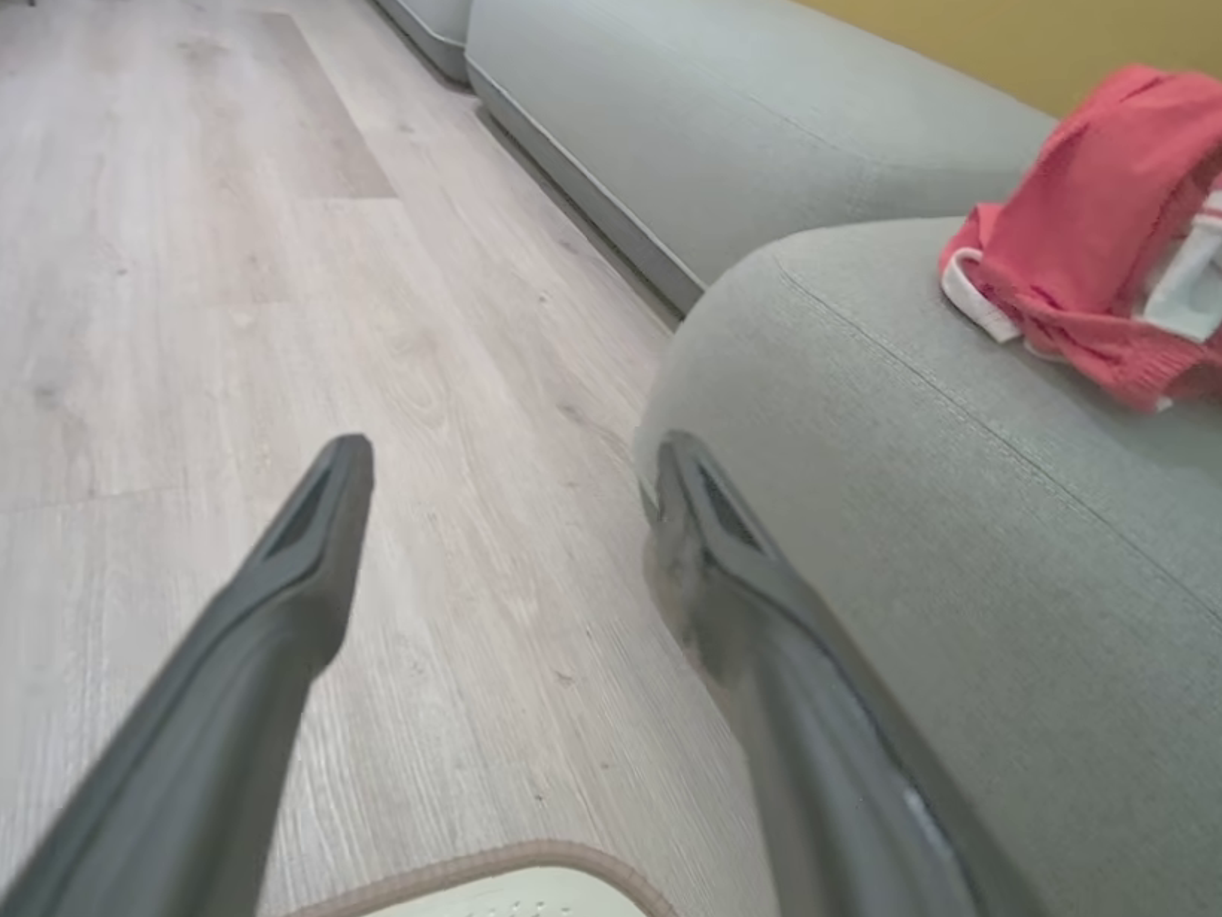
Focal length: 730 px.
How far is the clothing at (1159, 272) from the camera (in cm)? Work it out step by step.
Real size ≈ 18.1 cm
Edge pixels: (1138, 411), (1191, 73)
Apparent size = sqrt((1191 - 1138)^2 + (411 - 73)^2) = 342 px
Depth = focal length * real size / apparent size = 730 * 18.1 / 342 = 38.6 cm
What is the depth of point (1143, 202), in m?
0.355
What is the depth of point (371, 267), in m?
1.083
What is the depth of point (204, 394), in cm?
80.6
